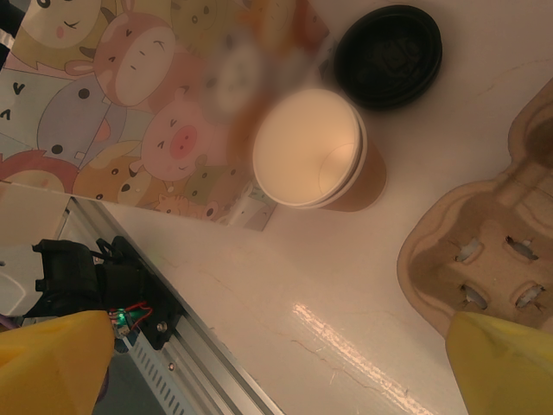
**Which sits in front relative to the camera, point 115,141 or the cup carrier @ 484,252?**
point 115,141

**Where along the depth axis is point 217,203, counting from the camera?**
about 311 millimeters

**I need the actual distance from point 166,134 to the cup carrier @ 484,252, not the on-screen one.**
about 244 millimeters

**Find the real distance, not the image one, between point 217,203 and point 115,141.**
about 118 millimeters

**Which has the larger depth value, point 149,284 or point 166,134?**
point 149,284

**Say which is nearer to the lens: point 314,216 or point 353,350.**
point 353,350

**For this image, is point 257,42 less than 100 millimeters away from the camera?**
no

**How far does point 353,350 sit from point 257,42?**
about 267 millimeters

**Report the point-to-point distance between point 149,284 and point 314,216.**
about 266 millimeters

